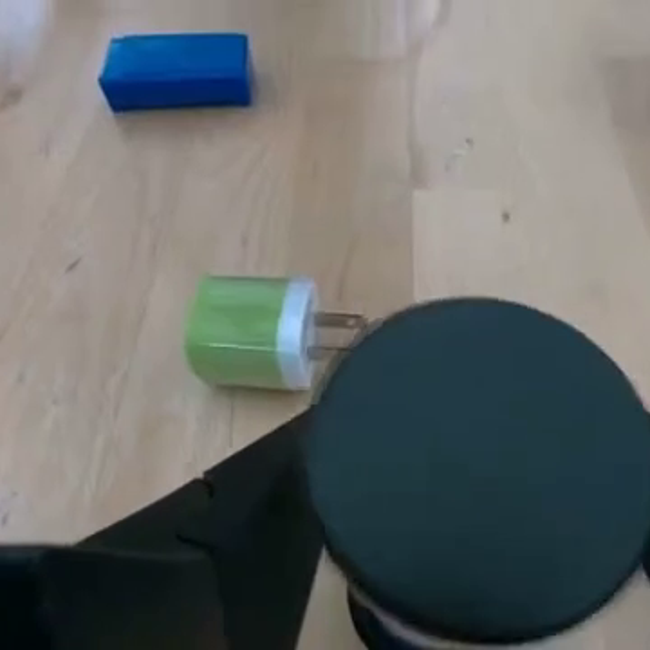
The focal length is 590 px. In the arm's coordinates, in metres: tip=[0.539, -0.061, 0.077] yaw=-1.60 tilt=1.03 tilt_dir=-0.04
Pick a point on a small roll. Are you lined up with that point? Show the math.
Small roll: at (481, 455)
Going straight down, the gripper lands at: (471, 428)
Error right in the picture ~ -0.003 m
Error up in the picture ~ -0.020 m
Picture right, in the arm's axes = (cos(yaw), sin(yaw)) = (cos(-1.60), sin(-1.60)) = (-0.029, -1.000)
Picture up, in the arm's axes = (-sin(yaw), cos(yaw)) = (1.000, -0.029)
Move = error right * picture right + error up * picture up = -0.003 * (-0.029, -1.000) + (-0.020) * (1.000, -0.029) = (-0.020, 0.004) m
Goal = tip + move = (0.539, -0.061) + (-0.020, 0.004) = (0.519, -0.057) m
Distance to move = sqrt((-0.020)**2 + 0.004**2) = 0.02040 m
Lined up (within 0.02 m)? 0.02040 >= 0.02, so no
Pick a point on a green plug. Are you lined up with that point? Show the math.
Green plug: at (253, 333)
Going straight down, the gripper lands at: (471, 428)
Error right in the picture ~ -0.056 m
Error up in the picture ~ 0.049 m
Picture right, in the arm's axes = (cos(yaw), sin(yaw)) = (cos(-1.60), sin(-1.60)) = (-0.029, -1.000)
Picture up, in the arm's axes = (-sin(yaw), cos(yaw)) = (1.000, -0.029)
Move = error right * picture right + error up * picture up = -0.056 * (-0.029, -1.000) + 0.049 * (1.000, -0.029) = (0.051, 0.055) m
Goal = tip + move = (0.539, -0.061) + (0.051, 0.055) = (0.590, -0.006) m
Distance to move = sqrt(0.051**2 + 0.055**2) = 0.075 m
Lined up (within 0.02 m)? 0.075 >= 0.02, so no
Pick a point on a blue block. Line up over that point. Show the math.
Blue block: at (177, 71)
Going straight down, the gripper lands at: (471, 428)
Error right in the picture ~ -0.113 m
Error up in the picture ~ 0.191 m
Picture right, in the arm's axes = (cos(yaw), sin(yaw)) = (cos(-1.60), sin(-1.60)) = (-0.029, -1.000)
Picture up, in the arm's axes = (-sin(yaw), cos(yaw)) = (1.000, -0.029)
Move = error right * picture right + error up * picture up = -0.113 * (-0.029, -1.000) + 0.191 * (1.000, -0.029) = (0.194, 0.107) m
Goal = tip + move = (0.539, -0.061) + (0.194, 0.107) = (0.733, 0.046) m
Distance to move = sqrt(0.194**2 + 0.107**2) = 0.222 m
Lined up before the move (within 0.02 m)? 0.222 >= 0.02, so no
